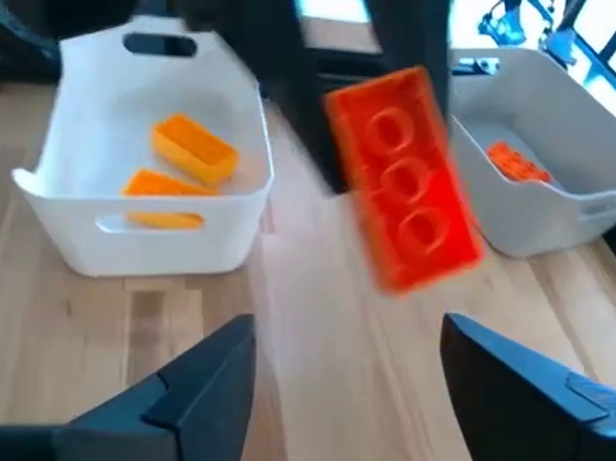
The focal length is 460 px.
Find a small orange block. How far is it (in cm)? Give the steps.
Position in the image: (191, 147)
Edge pixels: (157, 124), (230, 175)
Span in the image = √((230 − 157)² + (175 − 124)²) = 89 px
True span ≈ 7.1 cm
Depth = focal length × true span / span in the image = 460 × 7.1 / 89 = 36.7 cm
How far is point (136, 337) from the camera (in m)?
0.276
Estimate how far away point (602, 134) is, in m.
0.433
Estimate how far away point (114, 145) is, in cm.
36.8
